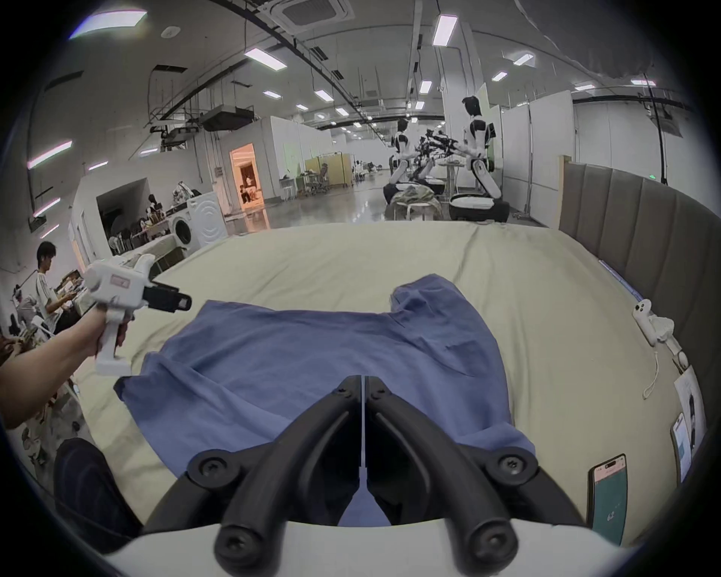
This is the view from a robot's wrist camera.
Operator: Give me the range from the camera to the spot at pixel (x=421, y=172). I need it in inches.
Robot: Around 170.7 inches.
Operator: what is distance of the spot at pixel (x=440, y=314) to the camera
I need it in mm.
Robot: Around 323 millimeters.
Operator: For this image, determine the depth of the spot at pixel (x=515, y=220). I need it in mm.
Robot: Around 2428 millimeters.
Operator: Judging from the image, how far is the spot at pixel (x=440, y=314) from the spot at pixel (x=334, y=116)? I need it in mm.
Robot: Around 8885 millimeters.
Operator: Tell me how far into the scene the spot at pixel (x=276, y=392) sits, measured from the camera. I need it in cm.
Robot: Around 24.7 centimeters.
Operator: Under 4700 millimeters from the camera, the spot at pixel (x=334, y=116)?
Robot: No.
